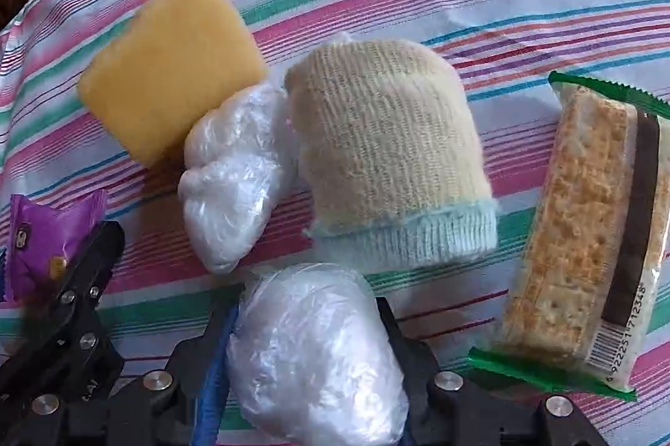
Query: Determine the physical width of the cream knitted sock at [391, 157]. (in m) Reply in plain English.
Result: It measures about 0.053 m.
Query: The yellow sponge at [173, 76] is how far from the camera (m)? Reply in plain English.
Result: The camera is 0.126 m from the yellow sponge at [173, 76].
Query: Can you estimate how far the cracker packet at [597, 232] is from the cream knitted sock at [391, 157] (m)? Reply in plain English.
Result: Looks like 0.067 m.
